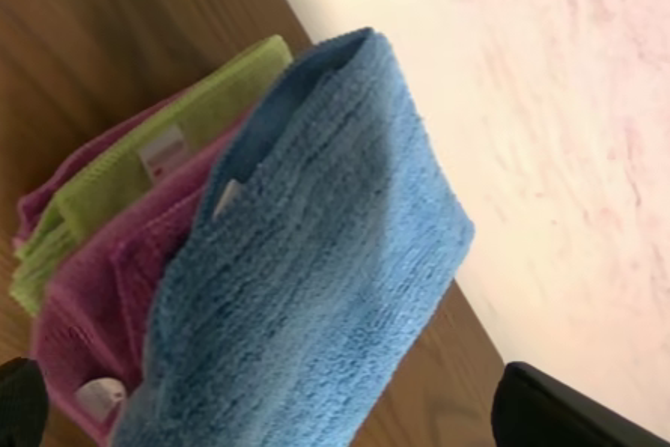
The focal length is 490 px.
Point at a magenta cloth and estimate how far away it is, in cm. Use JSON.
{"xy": [100, 294], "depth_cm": 16.6}
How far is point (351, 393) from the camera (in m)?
0.18
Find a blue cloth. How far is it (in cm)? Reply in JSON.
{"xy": [307, 280], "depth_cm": 16.6}
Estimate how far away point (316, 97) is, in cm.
16.4
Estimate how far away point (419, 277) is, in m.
0.20
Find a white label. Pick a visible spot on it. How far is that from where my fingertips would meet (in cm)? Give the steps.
Where the fingertips would meet: at (261, 385), depth ≈ 9.5 cm
White label: at (166, 152), depth ≈ 19.6 cm
Forward = object depth - fingertip depth = 19.6 - 9.5 = 10.1 cm
Right of the fingertips ≈ -3.9 cm
Down from the fingertips ≈ -5.8 cm
Total distance = √(forward² + right² + down²) = √(10.1² + (-3.9)² + (-5.8)²) = 12.3 cm
